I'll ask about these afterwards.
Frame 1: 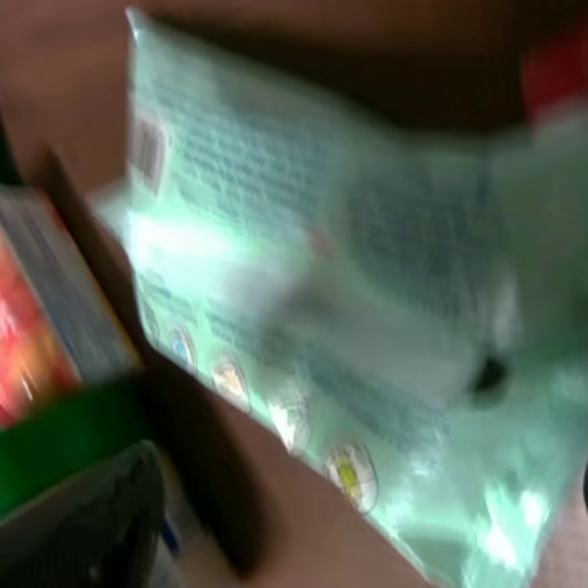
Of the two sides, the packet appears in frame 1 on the left.
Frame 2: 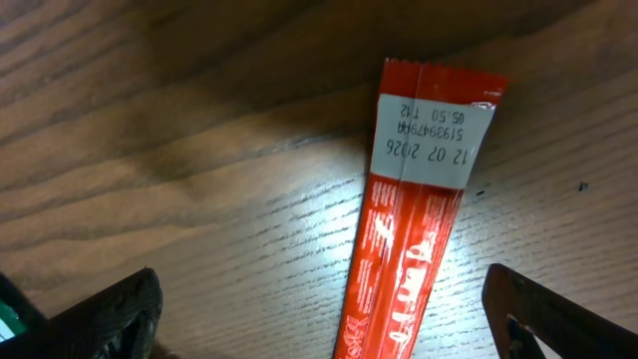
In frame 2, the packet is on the right.
